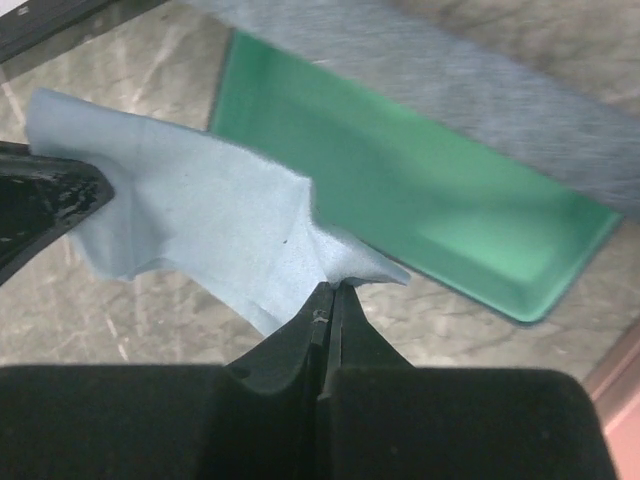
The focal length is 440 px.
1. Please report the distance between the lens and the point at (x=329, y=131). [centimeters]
Roughly 18.6 centimeters.
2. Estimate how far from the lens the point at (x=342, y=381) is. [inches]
1.3 inches or so.
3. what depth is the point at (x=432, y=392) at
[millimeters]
The point at (x=432, y=392) sits about 31 millimeters away.
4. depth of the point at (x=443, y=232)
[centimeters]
That's 18.2 centimeters.
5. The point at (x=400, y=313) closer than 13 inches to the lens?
yes
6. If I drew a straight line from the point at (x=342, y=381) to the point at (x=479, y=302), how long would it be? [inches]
They're about 6.1 inches apart.
